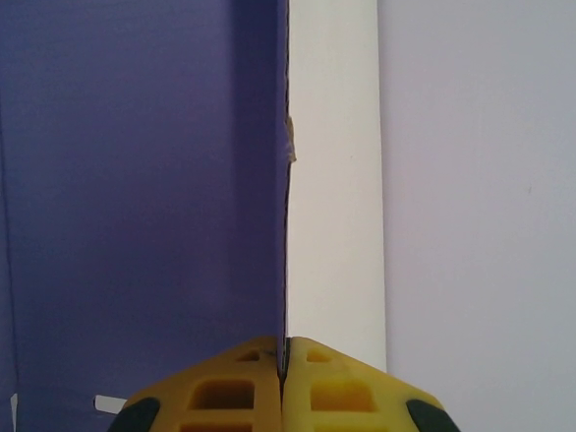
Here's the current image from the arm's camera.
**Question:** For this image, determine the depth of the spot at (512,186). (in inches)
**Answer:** 17.8 inches

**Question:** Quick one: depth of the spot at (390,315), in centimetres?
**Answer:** 58.3 centimetres

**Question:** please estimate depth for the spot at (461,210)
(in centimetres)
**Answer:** 49.0 centimetres

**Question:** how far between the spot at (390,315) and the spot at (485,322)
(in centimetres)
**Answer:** 12.9 centimetres

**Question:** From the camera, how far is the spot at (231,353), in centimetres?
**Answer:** 8.2 centimetres

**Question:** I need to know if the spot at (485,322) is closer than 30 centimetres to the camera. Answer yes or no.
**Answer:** no

